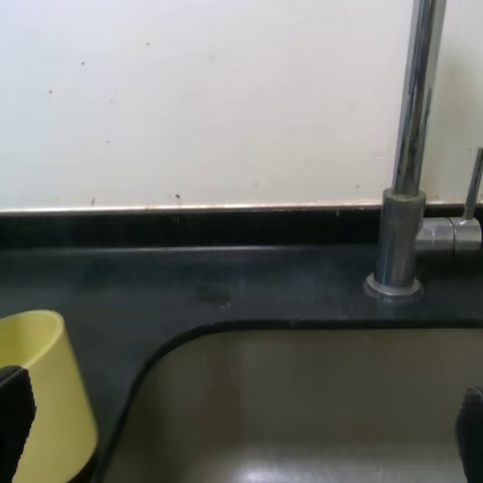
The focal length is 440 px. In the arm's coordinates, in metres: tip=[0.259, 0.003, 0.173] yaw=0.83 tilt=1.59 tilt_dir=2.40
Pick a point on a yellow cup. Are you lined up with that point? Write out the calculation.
Yellow cup: pixel (57, 413)
Going straight down, the gripper lands: below the picture
Offset right in the picture ≈ -0.103 m
Offset up in the picture ≈ 0.086 m
Picture right, in the arm's axes = (cos(yaw), sin(yaw)) = (cos(0.83), sin(0.83)) = (0.675, 0.738)
Picture up, in the arm's axes = (-sin(yaw), cos(yaw)) = (-0.738, 0.675)
Move = offset right * picture right + offset up * picture up = -0.103 * (0.675, 0.738) + 0.086 * (-0.738, 0.675) = (-0.133, -0.018) m
New position = tip + move = (0.259, 0.003) + (-0.133, -0.018) = (0.126, -0.015) m
Distance to move = sqrt((-0.133)^2 + (-0.018)^2) = 0.134 m
Lined up (within 0.02 m)? 0.134 >= 0.02, so no
